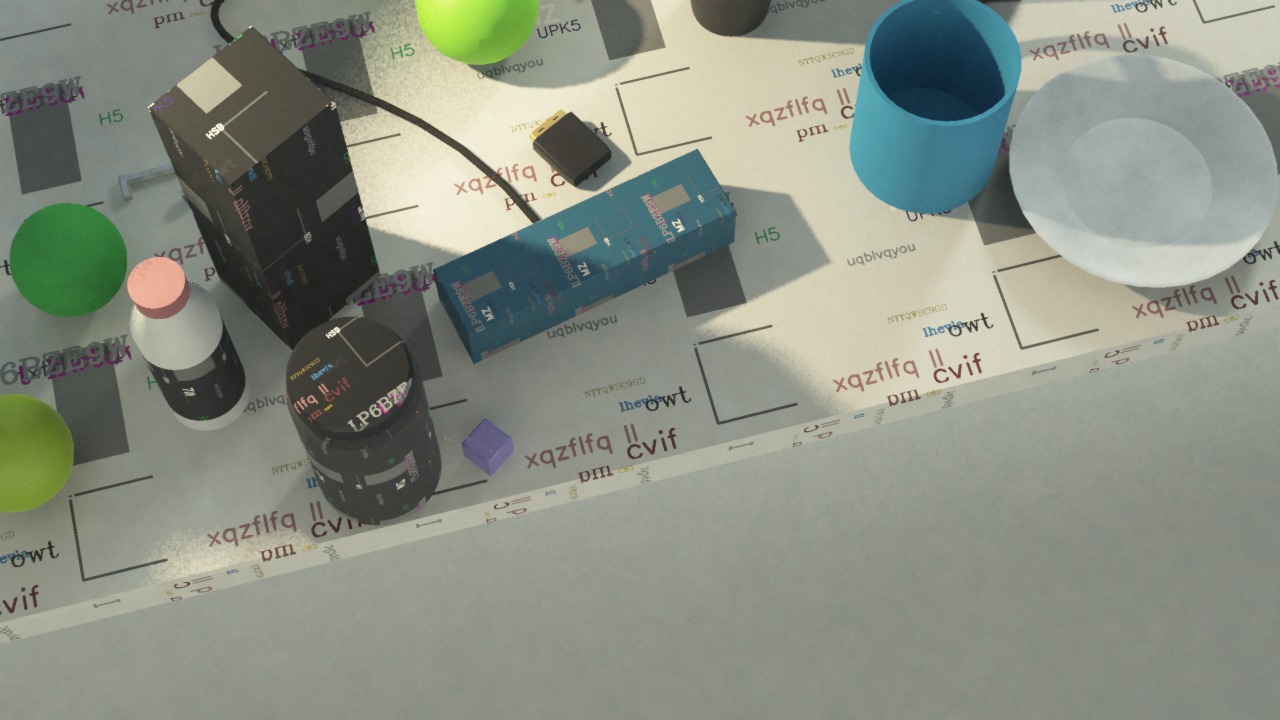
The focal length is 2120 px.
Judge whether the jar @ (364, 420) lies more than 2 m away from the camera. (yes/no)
no
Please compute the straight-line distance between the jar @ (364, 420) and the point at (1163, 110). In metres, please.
0.55 m
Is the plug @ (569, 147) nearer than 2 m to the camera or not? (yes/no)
yes
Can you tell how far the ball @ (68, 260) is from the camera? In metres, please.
1.21 m
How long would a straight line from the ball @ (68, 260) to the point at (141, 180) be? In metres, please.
0.11 m
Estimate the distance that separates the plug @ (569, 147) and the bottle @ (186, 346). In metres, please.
0.28 m
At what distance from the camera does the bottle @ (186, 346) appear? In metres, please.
1.14 m
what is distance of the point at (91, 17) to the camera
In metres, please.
1.35 m
